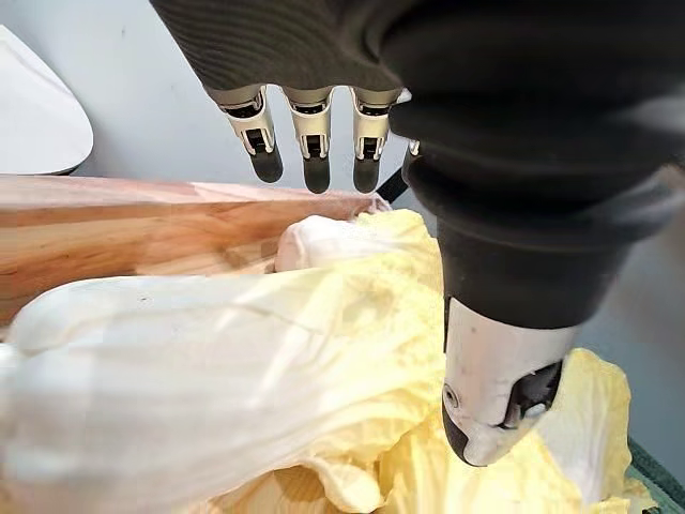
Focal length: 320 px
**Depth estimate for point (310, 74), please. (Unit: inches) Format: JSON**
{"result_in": 3.3}

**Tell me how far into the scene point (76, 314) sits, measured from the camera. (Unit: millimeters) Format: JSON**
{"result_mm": 118}

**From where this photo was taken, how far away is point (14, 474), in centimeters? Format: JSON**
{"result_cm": 9.5}

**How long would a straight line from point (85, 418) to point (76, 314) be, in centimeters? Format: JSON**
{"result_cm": 3.8}

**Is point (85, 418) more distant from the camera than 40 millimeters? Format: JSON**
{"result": true}

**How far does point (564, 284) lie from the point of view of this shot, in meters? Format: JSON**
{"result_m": 0.063}

